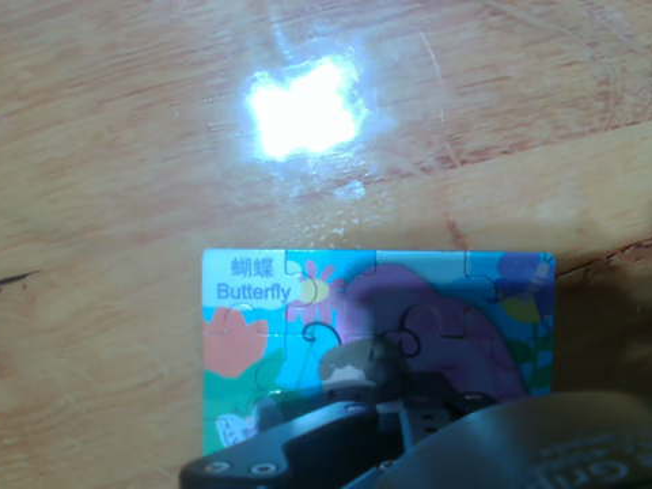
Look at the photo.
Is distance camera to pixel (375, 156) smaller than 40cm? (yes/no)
Yes
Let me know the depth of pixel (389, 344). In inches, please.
I'd estimate 8.4in.
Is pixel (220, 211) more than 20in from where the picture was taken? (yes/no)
No
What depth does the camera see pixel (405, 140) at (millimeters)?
It's roughly 211mm from the lens.
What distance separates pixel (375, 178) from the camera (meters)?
Looks like 0.212m.
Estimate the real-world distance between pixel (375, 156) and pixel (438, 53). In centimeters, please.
Approximately 4.0cm.
